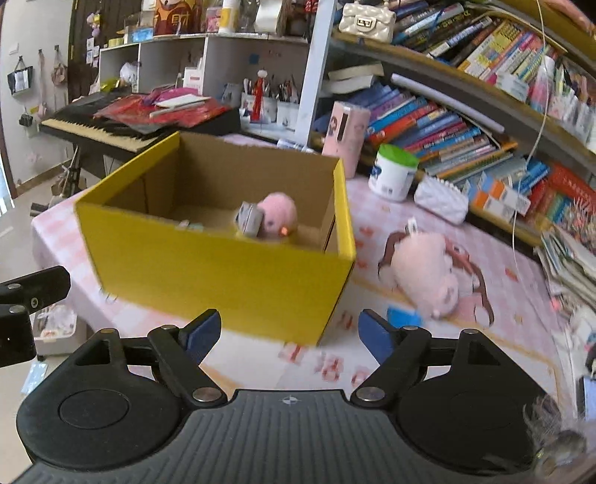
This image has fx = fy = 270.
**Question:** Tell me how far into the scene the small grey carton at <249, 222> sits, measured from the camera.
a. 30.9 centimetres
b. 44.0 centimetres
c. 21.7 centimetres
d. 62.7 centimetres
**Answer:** a.

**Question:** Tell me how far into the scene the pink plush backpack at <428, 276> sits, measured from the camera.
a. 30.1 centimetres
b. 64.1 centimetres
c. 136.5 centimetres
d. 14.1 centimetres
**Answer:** a.

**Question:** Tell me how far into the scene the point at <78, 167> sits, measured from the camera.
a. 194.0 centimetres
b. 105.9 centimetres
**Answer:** b.

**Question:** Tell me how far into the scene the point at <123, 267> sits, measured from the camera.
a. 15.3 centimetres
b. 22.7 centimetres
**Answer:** b.

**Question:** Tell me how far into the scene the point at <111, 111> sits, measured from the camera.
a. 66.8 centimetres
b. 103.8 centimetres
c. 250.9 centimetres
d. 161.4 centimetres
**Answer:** a.

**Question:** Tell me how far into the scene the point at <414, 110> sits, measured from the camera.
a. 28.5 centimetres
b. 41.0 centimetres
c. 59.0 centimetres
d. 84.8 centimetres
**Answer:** c.

